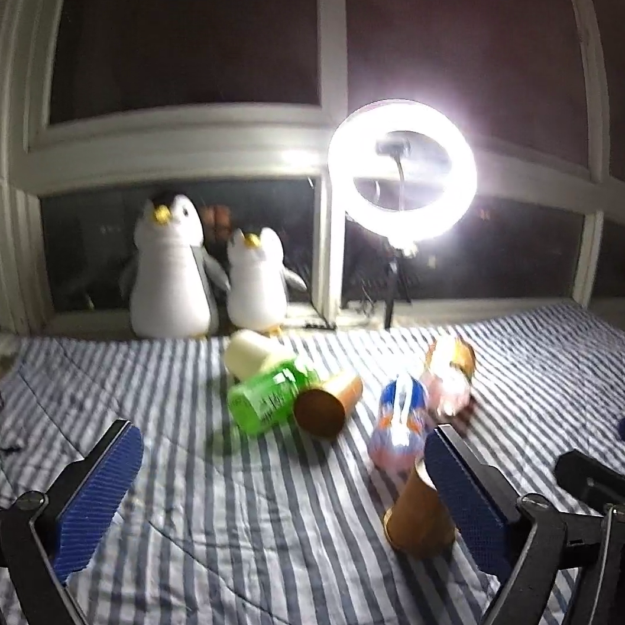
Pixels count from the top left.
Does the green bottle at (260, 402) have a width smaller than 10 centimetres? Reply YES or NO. YES
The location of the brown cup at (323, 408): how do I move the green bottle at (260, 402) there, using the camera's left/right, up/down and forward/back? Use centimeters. right by 7.7 centimetres, down by 1.0 centimetres, forward by 1.2 centimetres
